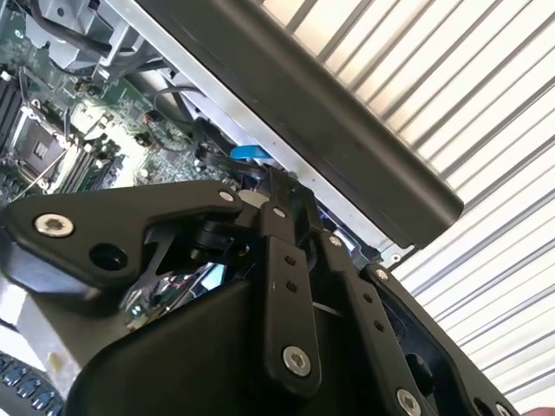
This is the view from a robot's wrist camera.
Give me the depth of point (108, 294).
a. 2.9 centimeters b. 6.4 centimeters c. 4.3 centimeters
b.
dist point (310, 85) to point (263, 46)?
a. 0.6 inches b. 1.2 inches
b.
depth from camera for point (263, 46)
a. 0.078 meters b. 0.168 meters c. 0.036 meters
b.
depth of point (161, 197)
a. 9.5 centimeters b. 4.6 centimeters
a.
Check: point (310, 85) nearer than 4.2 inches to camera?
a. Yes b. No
b.
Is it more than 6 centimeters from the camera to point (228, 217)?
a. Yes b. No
a.
